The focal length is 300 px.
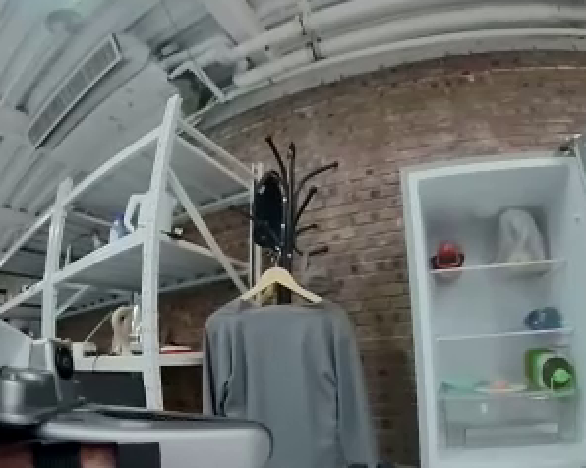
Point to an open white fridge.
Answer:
[529, 325]

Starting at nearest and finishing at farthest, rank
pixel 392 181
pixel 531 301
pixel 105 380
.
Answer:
pixel 531 301, pixel 105 380, pixel 392 181

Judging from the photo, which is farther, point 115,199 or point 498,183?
point 115,199

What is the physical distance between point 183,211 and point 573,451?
2.068 metres

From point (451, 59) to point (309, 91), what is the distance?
0.809 meters

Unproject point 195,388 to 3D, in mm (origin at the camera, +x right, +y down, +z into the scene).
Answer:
(-567, 794, 1488)

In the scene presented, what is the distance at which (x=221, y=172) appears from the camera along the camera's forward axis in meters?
1.484

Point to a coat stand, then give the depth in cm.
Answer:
[274, 195], 111.3 cm

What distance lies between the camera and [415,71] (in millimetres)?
1529

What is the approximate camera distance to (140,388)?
2.960 ft

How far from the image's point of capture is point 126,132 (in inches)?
85.68

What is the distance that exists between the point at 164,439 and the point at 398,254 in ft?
4.099

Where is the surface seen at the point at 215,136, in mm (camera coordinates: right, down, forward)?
(-519, -649, 2092)

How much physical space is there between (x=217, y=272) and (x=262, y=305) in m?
0.670

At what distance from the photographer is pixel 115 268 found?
1306 mm

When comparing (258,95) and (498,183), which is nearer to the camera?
(498,183)

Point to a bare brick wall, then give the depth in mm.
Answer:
(335, 146), 1598 mm

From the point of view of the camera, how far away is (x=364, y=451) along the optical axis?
65.9cm

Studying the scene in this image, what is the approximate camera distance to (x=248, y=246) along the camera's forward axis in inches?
64.81

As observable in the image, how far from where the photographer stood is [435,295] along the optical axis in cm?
98.6
